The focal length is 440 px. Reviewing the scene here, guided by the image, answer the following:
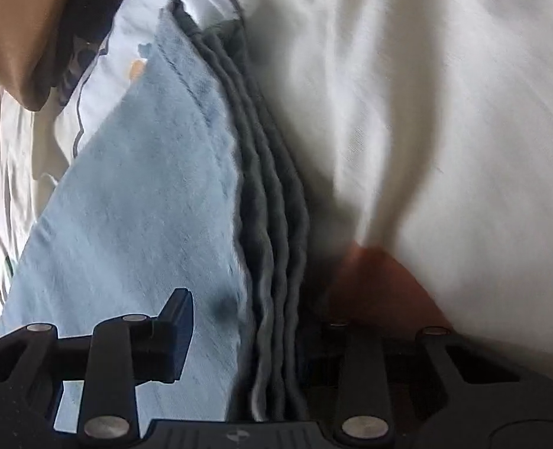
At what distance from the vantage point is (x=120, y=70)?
0.23 metres

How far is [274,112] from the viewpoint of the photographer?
13.6 centimetres

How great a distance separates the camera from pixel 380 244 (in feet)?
0.37

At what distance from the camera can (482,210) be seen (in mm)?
91

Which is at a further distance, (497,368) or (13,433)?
(497,368)

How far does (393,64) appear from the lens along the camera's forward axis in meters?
0.11

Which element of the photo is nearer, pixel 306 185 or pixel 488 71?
pixel 488 71

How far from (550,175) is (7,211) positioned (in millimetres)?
533

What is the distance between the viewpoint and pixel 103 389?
6.6cm

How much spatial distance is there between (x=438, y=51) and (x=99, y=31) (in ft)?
0.71

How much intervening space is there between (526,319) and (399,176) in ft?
0.16

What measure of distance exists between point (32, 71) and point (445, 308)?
11.15 inches

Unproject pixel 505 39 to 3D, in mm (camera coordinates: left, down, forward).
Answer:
(-52, -40, 82)

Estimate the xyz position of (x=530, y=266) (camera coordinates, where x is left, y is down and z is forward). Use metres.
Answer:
(-0.055, 0.010, 0.083)

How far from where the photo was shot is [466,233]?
0.311 ft

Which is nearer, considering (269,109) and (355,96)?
(355,96)

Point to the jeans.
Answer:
(139,198)

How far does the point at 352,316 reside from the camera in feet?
0.39
